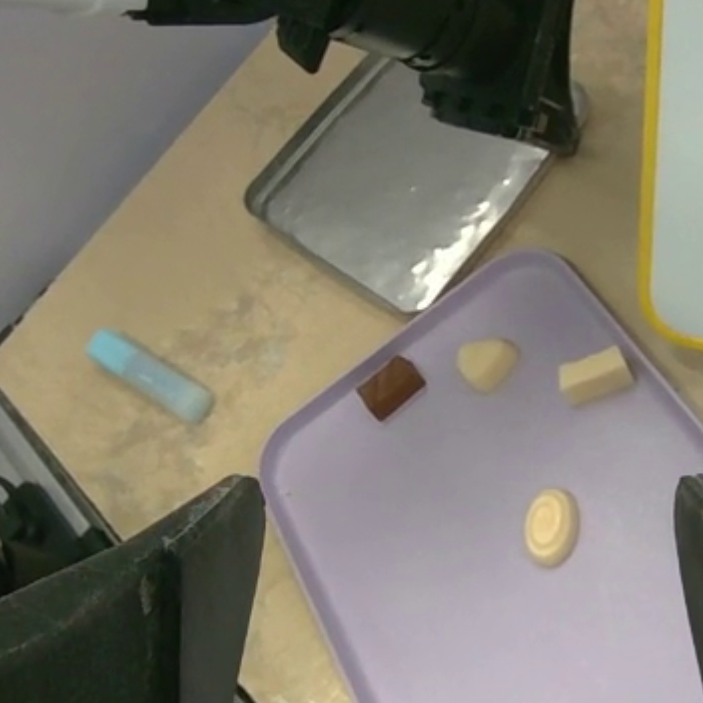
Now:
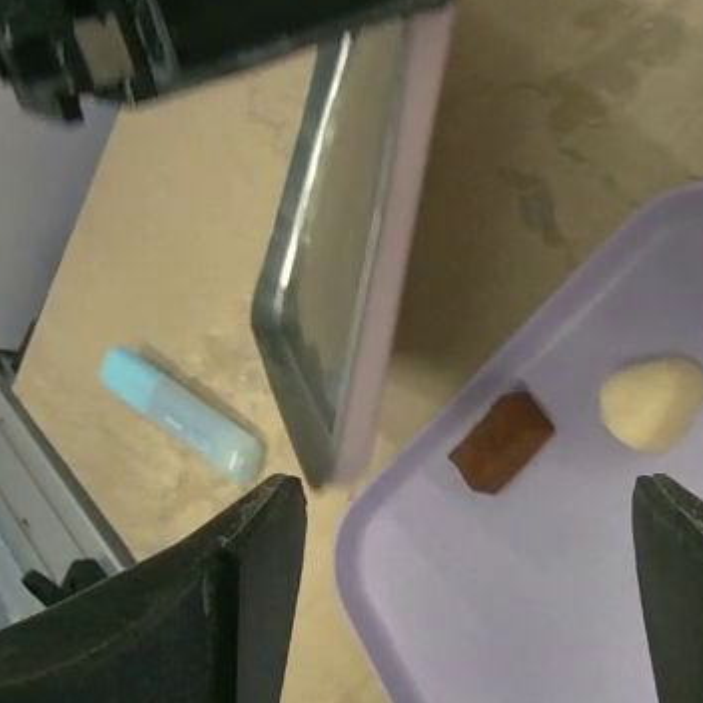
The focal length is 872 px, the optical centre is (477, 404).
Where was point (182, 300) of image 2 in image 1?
[164, 305]
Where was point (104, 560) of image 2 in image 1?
[49, 486]
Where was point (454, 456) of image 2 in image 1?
[360, 390]
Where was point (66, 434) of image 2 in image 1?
[32, 397]
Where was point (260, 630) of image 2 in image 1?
on the gripper
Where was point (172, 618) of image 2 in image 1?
on the gripper
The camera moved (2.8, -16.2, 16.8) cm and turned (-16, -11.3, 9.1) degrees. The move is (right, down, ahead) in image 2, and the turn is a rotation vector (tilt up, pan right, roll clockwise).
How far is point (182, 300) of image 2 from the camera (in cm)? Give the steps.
Same point in image 1: (164, 305)
Lens distortion: small
Corrected for the turn = (164, 305) rotated by (16, 11.3, -9.1) degrees = (303, 96)
Shift in y = 96 - 300 = -204 px
Pixels from centre = 96 - 404 = -308 px
Depth = (focal length × move down - pixels from centre × move ahead) / shift = (872 × (-16.2) - (-308) × 16.8) / (-204) = (-14126.4 - (-5174.4)) / (-204) = -8952 / (-204) = 43.9 cm
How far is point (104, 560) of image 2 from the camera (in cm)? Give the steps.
Same point in image 1: (49, 486)
Lens distortion: small
Corrected for the turn = (49, 486) rotated by (16, 11.3, -9.1) degrees = (243, 293)
Shift in y = 293 - 560 = -267 px
Pixels from centre = 293 - 404 = -111 px
Depth = (focal length × move down - pixels from centre × move ahead) / shift = (872 × (-16.2) - (-111) × 16.8) / (-267) = (-14126.4 - (-1864.8)) / (-267) = -12261.6 / (-267) = 45.9 cm
